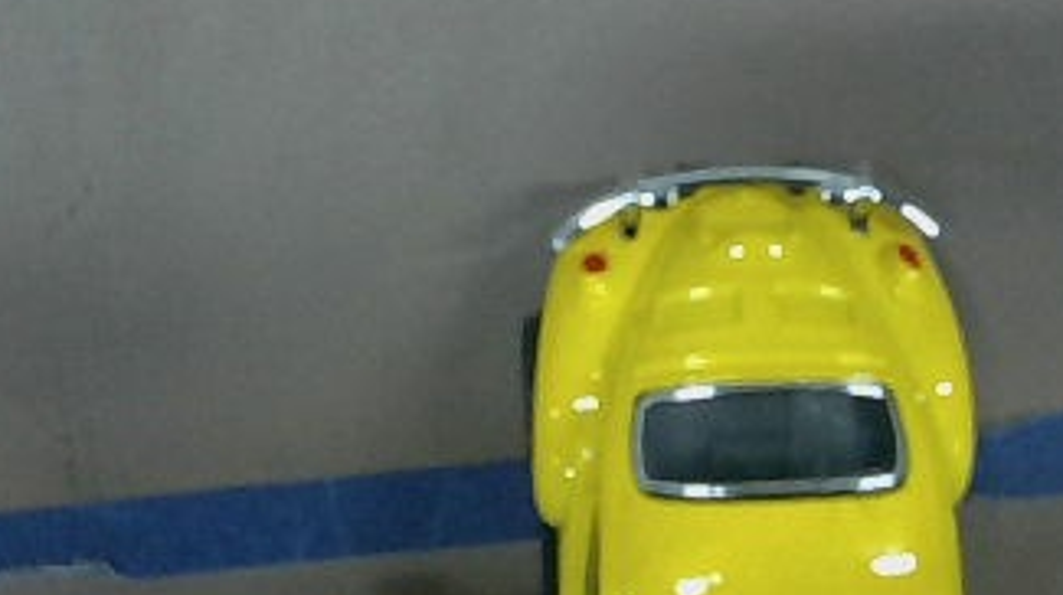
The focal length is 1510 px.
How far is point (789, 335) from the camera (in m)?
0.150
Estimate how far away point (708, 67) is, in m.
0.172
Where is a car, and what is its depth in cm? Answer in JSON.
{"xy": [750, 423], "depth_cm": 14.8}
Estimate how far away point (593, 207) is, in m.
0.170
